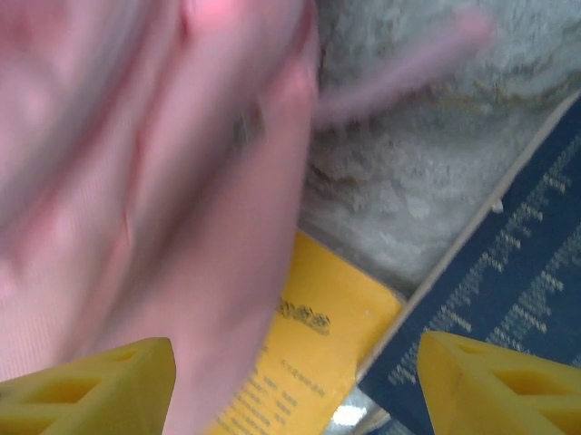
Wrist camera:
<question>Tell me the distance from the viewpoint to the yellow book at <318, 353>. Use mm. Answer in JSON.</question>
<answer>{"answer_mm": 209}</answer>
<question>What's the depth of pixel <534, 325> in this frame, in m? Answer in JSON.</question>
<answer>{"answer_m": 0.165}</answer>
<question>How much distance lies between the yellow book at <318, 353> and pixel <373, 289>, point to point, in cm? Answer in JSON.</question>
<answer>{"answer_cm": 5.1}</answer>
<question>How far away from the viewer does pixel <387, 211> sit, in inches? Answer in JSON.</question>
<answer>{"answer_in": 8.5}</answer>
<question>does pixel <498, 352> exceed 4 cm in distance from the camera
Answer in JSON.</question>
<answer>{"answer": true}</answer>
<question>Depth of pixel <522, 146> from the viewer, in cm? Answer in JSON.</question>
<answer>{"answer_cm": 19.5}</answer>
